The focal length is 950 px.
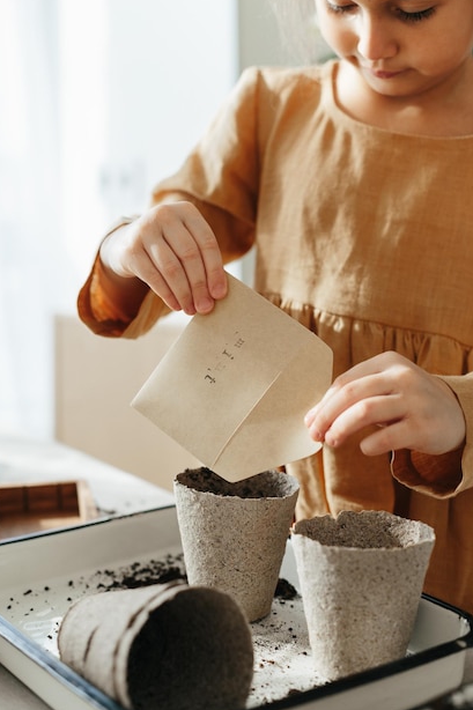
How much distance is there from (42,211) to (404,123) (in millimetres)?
2558

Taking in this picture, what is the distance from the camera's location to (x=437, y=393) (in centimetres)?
67

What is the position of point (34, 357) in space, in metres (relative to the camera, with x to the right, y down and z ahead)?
(-0.72, 0.01, 3.36)

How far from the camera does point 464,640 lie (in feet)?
1.96

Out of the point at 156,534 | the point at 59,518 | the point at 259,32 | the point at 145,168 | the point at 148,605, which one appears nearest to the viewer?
the point at 148,605

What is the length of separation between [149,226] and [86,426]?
110cm

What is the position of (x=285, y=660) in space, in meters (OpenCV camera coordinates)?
(0.03, 0.21, 0.65)

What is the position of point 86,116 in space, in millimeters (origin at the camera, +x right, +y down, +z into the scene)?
(-533, -846, 3345)

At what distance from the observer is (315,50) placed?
1.06m

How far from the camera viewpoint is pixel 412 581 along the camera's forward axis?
23.2 inches

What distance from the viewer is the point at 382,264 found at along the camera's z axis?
908 millimetres

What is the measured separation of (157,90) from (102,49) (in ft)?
0.98

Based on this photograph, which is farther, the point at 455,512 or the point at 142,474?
the point at 142,474

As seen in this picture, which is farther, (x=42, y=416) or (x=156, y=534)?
(x=42, y=416)

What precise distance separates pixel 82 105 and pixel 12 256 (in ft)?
1.93

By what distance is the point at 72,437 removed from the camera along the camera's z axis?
6.16ft

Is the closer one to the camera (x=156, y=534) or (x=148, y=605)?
(x=148, y=605)

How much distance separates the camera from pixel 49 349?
3362 mm

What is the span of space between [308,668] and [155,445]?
1.07 meters

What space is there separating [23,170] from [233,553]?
280 cm

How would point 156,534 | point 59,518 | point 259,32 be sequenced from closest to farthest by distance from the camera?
point 156,534, point 59,518, point 259,32

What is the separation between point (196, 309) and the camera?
741mm

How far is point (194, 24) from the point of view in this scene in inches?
115
